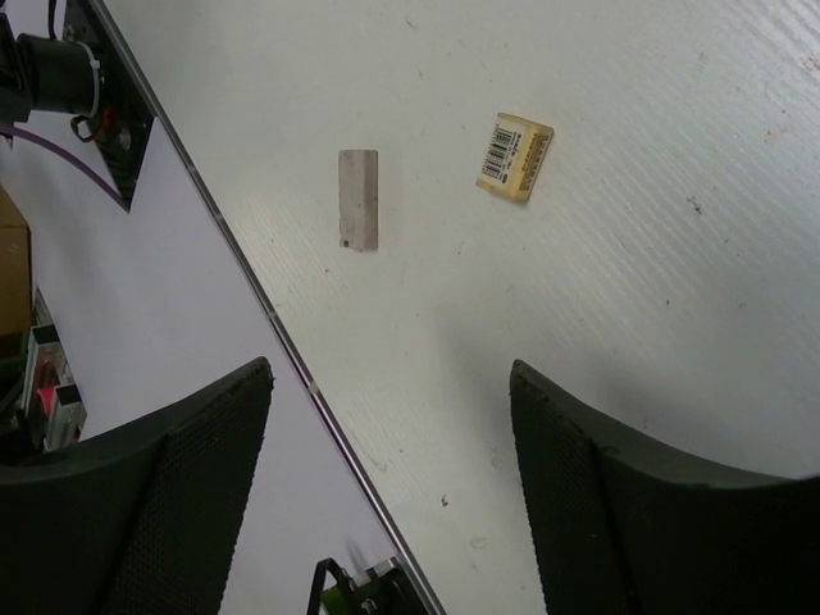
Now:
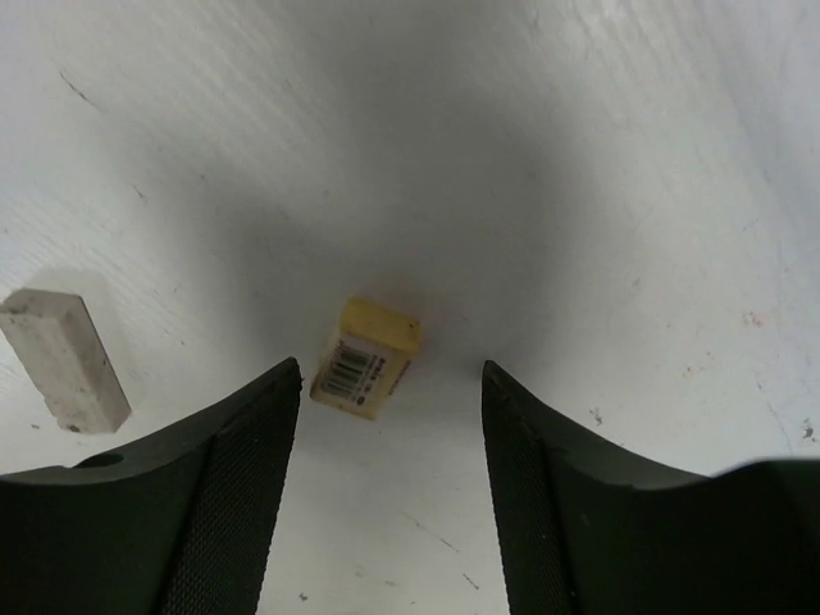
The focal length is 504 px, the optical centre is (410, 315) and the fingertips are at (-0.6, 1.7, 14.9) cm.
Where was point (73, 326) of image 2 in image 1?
[369, 159]
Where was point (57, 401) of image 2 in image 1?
[344, 218]
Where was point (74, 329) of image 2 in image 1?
[369, 162]
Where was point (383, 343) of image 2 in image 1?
[520, 122]
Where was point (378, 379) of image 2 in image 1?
[516, 154]
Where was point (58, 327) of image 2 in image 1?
[362, 156]
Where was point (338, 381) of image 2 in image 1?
[493, 161]
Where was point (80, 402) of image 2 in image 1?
[355, 216]
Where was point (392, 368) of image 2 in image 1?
[525, 141]
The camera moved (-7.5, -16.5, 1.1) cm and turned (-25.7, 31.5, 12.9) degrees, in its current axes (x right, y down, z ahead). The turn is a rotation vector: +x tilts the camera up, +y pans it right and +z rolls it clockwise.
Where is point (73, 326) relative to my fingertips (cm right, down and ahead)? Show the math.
Match in image 1: (369, 159)
Lens distortion: small
Without the rotation = (369, 159) rotated by (25.7, -31.5, -12.9) degrees = (-151, -204)
Parallax in y = -204 − 326 = -530 px
Pixels from centre = -204 − 315 = -519 px
Depth = (focal length × move down − pixels from centre × move ahead) / parallax = (504 × (-16.5) − (-519) × 1.1) / (-530) = (-8316 − (-570.9)) / (-530) = -7745.1 / (-530) = 14.6 cm
Right of the camera = (x − centre x) × depth / focal length = (73 − 410) × 14.6 / 504 = -9.8 cm
Down from the camera = (y − centre y) × depth / focal length = (326 − 315) × 14.6 / 504 = 0.3 cm
From the fingertips = (right, down, depth) − fingertips = (-9.8, 0.3, 14.6) − (-0.6, 1.7, 14.9) = (-9.2, -1.4, -0.3) cm
Between the fingers? no
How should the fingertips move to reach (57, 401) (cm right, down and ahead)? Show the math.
Match in image 1: (344, 218)
Lens distortion: small
Without the rotation = (344, 218) rotated by (25.7, -31.5, -12.9) degrees = (-147, -78)
Parallax in y = -78 − 401 = -479 px
Pixels from centre = -78 − 315 = -393 px
Depth = (focal length × move down − pixels from centre × move ahead) / parallax = (504 × (-16.5) − (-393) × 1.1) / (-479) = (-8316 − (-432.3)) / (-479) = -7883.7 / (-479) = 16.5 cm
Right of the camera ≈ -11.7 cm
Down from the camera ≈ 2.9 cm
From the fingertips = (right, down, depth) − fingertips = (-11.7, 2.9, 16.5) − (-0.6, 1.7, 14.9) = (-11.1, 1.2, 1.6) cm
Between the fingers? no
